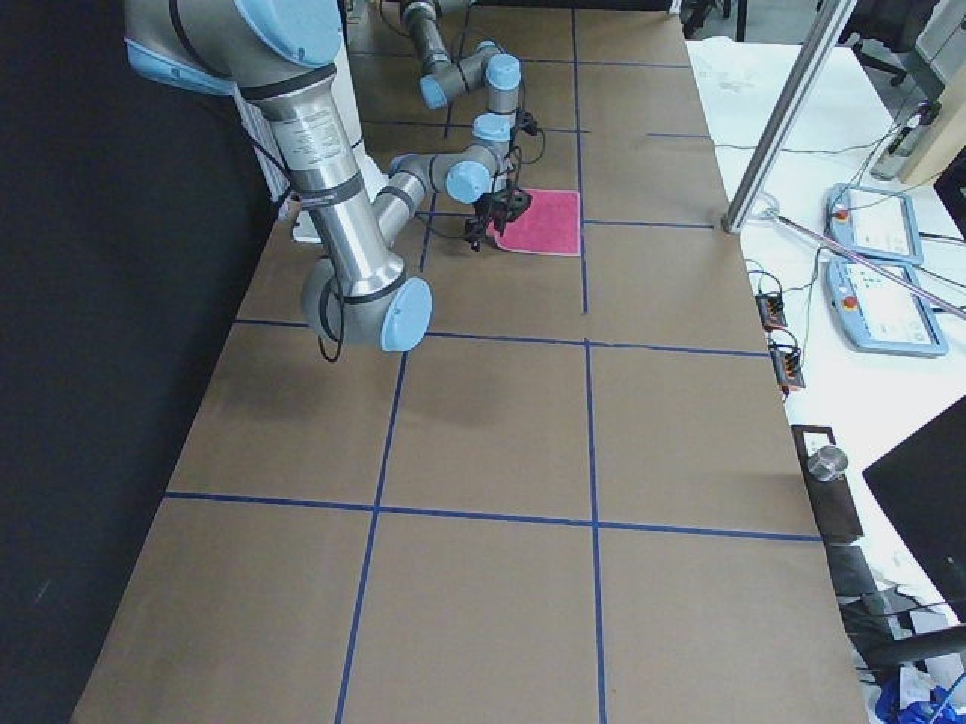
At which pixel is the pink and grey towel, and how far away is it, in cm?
(550, 223), 144.8 cm
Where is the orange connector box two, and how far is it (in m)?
(785, 358), 1.293 m
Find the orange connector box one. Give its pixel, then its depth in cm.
(772, 308), 137.0 cm
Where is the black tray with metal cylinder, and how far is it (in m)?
(833, 501), 1.067 m
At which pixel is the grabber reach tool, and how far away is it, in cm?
(764, 207), 162.7 cm
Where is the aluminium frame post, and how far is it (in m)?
(761, 165), 1.263 m
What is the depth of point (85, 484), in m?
0.965
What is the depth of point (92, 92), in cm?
86.7
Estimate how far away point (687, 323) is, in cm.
126.9
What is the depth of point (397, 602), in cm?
92.9
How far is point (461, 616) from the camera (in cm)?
91.7
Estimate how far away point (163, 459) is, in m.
1.188
